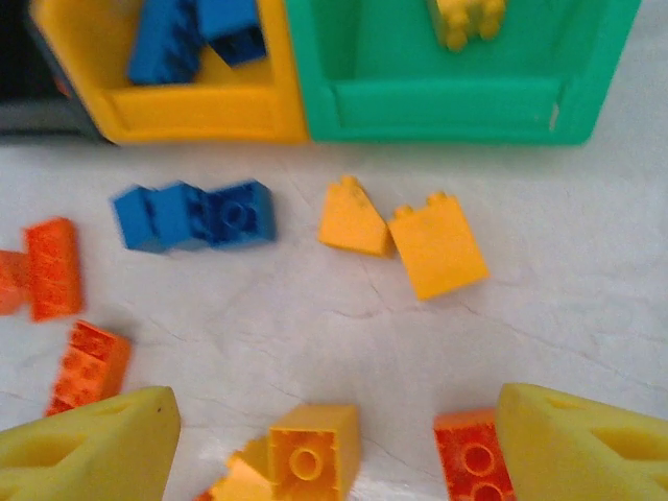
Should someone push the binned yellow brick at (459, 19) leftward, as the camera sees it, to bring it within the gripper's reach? yes
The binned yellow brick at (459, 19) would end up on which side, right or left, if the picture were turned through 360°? right
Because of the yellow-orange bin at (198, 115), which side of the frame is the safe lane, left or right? right
